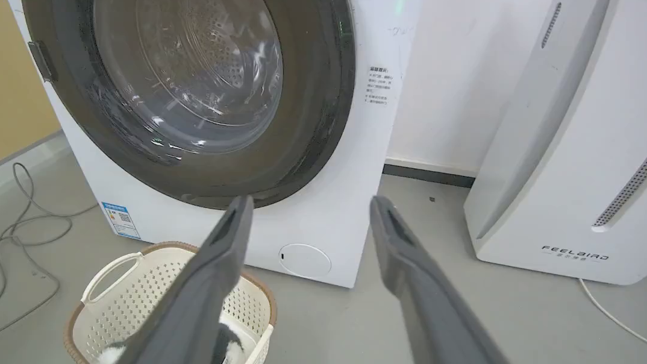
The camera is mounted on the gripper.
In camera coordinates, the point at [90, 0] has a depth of 39.1cm.
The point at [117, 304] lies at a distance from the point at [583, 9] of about 92.6cm.
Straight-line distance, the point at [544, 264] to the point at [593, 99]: 42.1cm.
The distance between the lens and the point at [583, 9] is 47.6cm.
